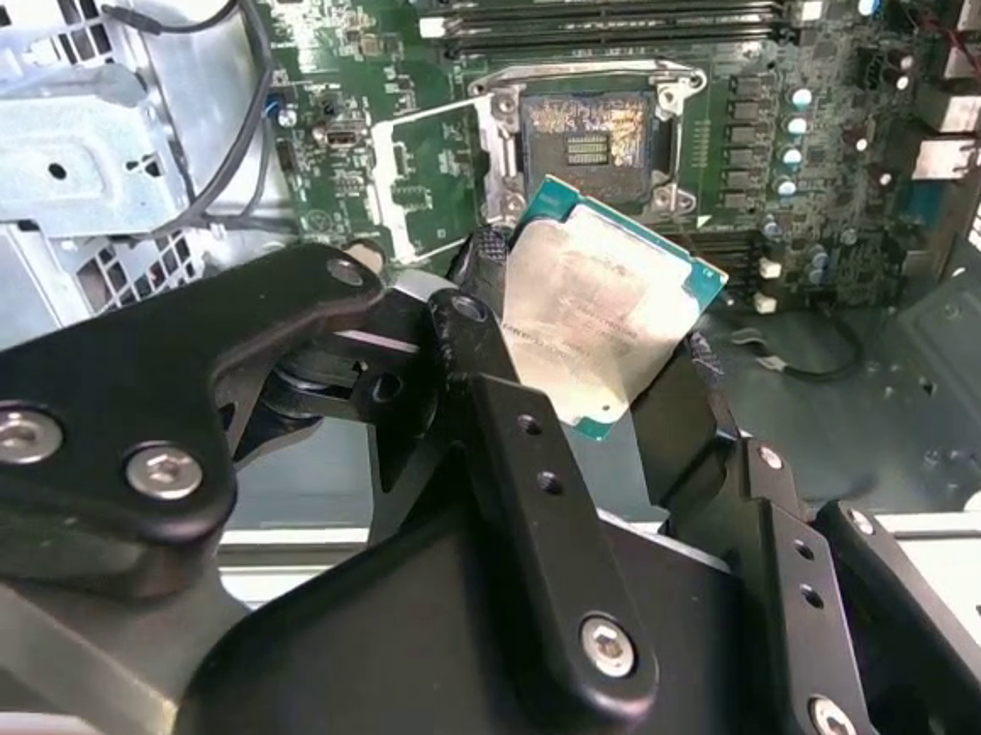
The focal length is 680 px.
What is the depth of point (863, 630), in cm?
10.0
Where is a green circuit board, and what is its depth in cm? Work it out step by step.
Position in the image: (724, 97)
Opposite edges: (277, 129), (915, 129)
Size in the image = 915 - 277 = 638 px
Actual size ≈ 28.2 cm
Distance from the camera = focal length * actual size / size in the image = 680 * 28.2 / 638 = 30.1 cm
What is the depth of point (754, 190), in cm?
31.5
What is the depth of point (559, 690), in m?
0.057
